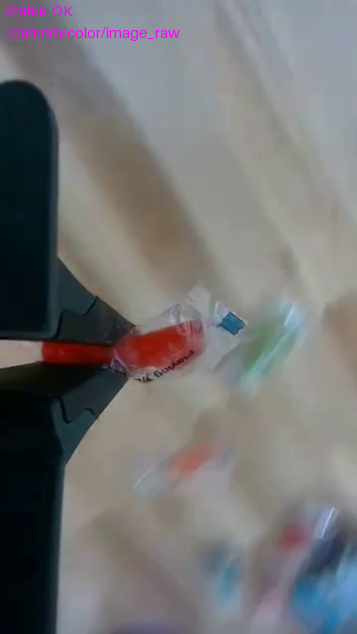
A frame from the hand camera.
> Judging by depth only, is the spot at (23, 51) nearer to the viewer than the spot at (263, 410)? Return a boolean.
true
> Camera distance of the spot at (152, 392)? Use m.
About 0.239 metres.
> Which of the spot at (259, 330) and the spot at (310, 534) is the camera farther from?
I'd go with the spot at (310, 534).
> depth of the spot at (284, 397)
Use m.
I'd say 0.240 metres.
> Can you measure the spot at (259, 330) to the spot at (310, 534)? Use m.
0.200 metres or so.
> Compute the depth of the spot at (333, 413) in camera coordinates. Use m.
It's about 0.244 metres away.
